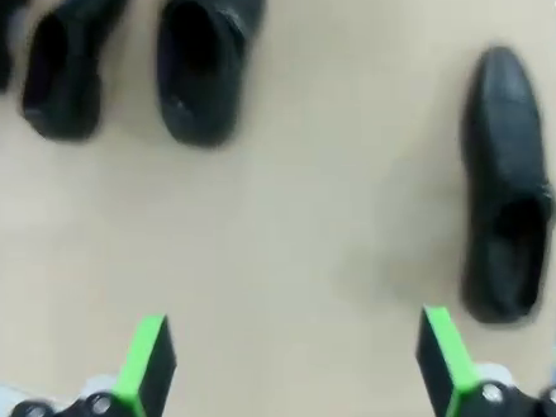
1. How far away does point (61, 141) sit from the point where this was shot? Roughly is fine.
45 cm
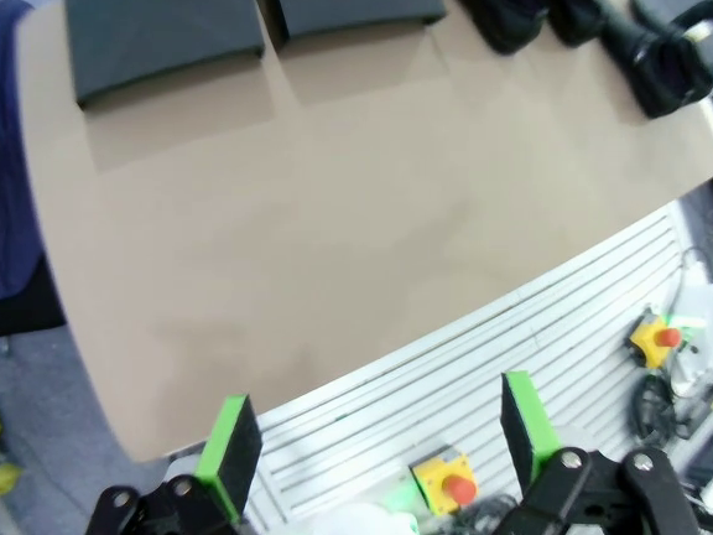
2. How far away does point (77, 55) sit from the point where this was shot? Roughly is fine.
37 cm
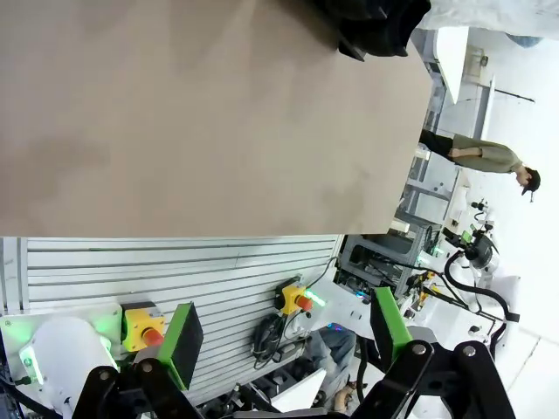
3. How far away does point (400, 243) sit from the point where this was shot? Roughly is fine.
284 cm
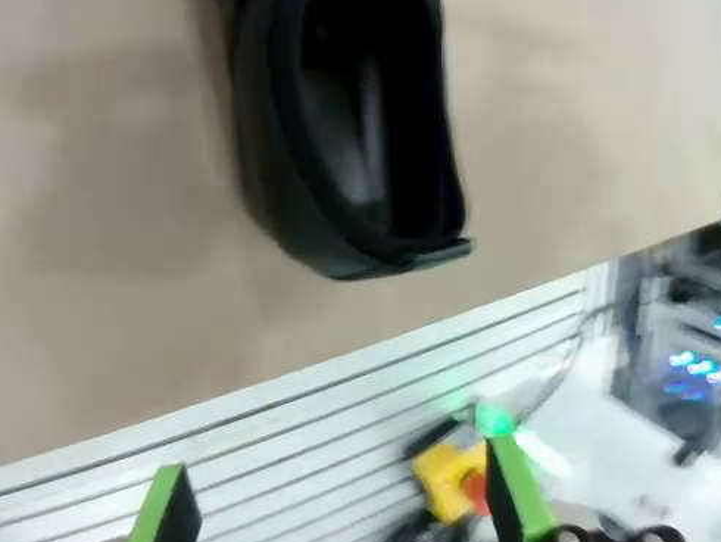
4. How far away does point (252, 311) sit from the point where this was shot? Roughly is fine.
25 cm
